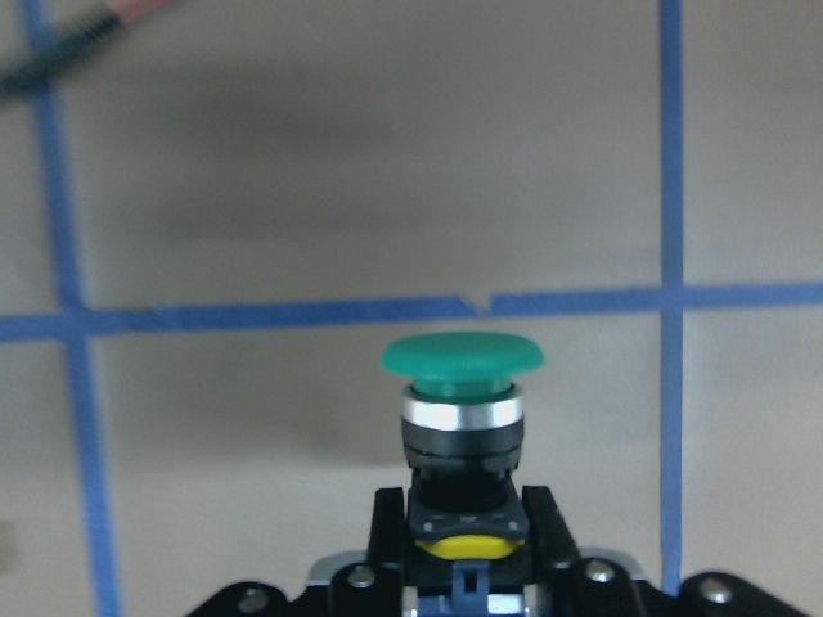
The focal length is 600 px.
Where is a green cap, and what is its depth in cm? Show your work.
Pixel: (455, 366)
Opposite edges: (382, 366), (536, 366)
Size in pixels = 536 - 382 = 154 px
Physical size ≈ 3.9 cm
Distance from the camera = focal length · physical size / size in pixels = 600 · 3.9 / 154 = 15.2 cm
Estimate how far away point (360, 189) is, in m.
0.232
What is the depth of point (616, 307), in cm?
25.0
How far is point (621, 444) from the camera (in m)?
0.256
